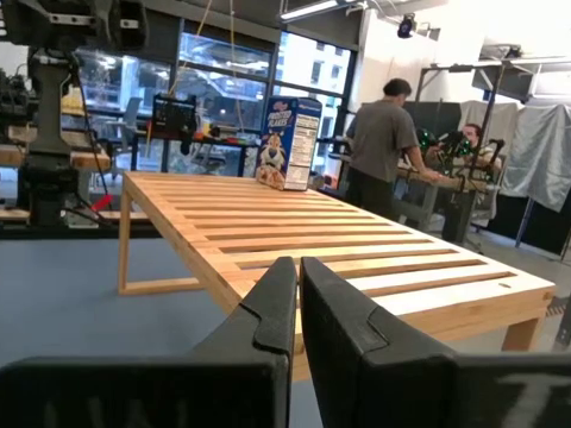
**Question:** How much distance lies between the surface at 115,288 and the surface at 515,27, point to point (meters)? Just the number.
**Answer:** 4.932

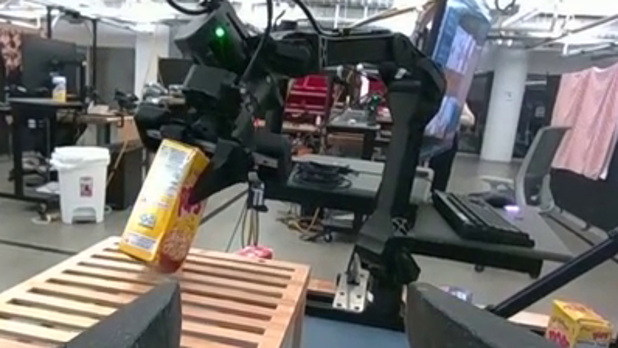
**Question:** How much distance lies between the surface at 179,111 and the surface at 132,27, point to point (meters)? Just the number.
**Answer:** 5.591

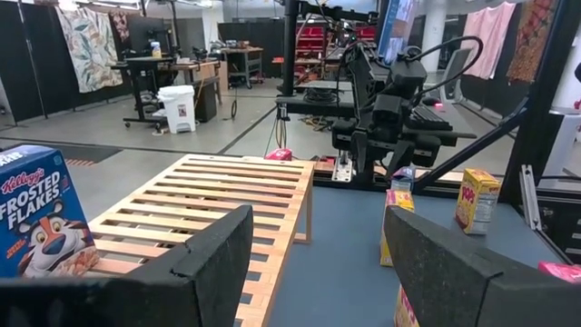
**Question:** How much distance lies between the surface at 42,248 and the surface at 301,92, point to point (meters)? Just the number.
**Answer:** 1.177

